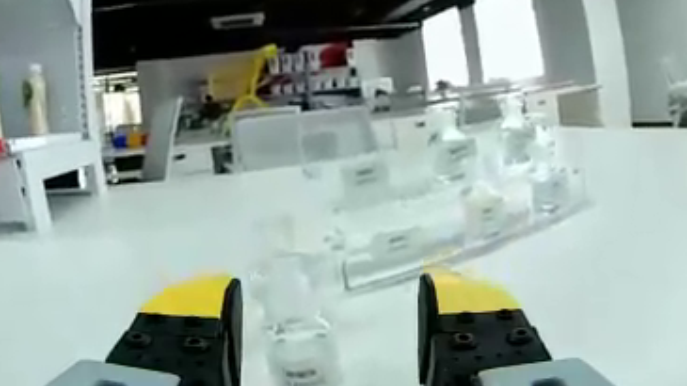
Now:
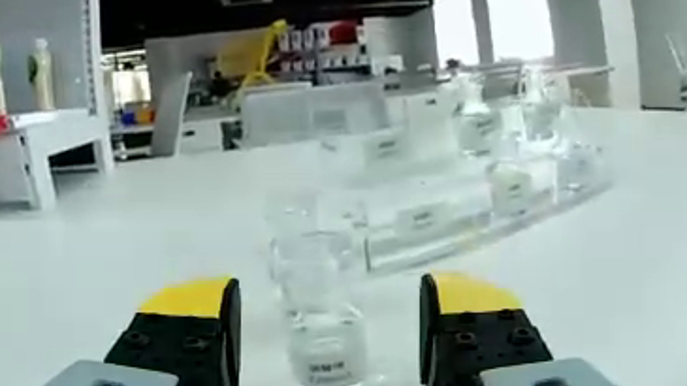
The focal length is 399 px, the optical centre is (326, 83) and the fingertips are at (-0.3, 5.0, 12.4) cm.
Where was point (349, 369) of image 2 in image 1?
[321, 377]
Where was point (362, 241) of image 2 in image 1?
[340, 263]
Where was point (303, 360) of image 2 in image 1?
[281, 367]
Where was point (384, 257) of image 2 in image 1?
[361, 277]
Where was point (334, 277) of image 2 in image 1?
[307, 296]
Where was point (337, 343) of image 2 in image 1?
[312, 353]
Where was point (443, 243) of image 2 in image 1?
[417, 265]
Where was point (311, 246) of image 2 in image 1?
[287, 266]
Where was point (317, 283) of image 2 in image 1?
[292, 299]
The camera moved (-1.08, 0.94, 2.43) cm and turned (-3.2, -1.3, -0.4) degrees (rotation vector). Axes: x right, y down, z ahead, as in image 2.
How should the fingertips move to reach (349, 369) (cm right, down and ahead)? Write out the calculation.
Match in image 1: (321, 377)
Lens distortion: too large to triangulate
Depth by eye ≈ 16.2 cm
Right of the camera ≈ 1.1 cm
Down from the camera ≈ 14.4 cm
Offset = (right, down, depth) - fingertips = (1.1, 14.4, 16.2) - (-0.3, 5.0, 12.4) = (1.4, 9.4, 3.8) cm
Between the fingers? no
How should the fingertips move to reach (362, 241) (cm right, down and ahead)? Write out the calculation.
Match in image 1: (340, 263)
Lens distortion: small
Without the rotation = (340, 263) rotated by (3.2, 1.3, 0.4) degrees = (347, 237)
Shift in x = 347 - 362 = -15 px
Pixels from centre = 347 - 326 = 21 px
Depth = (focal length * move right - pixels from centre * move ahead) / shift = (399 * (-1.08) - 21 * 2.43) / (-15) = (-430.92 - 51.03) / (-15) = -481.95 / (-15) = 32.1 cm
Right of the camera ≈ 3.0 cm
Down from the camera ≈ 13.6 cm
Offset = (right, down, depth) - fingertips = (3.0, 13.6, 32.1) - (-0.3, 5.0, 12.4) = (3.3, 8.6, 19.7) cm
Between the fingers? no
